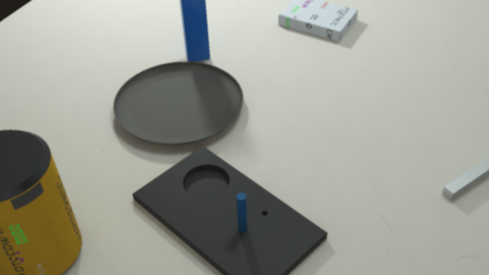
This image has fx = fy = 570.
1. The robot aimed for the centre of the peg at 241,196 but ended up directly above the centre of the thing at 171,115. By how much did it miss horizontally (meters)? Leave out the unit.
0.19
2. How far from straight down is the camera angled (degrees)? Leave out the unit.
47
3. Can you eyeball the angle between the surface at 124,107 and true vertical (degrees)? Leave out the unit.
72
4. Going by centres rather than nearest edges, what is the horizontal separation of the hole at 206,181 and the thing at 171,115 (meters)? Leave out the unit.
0.12
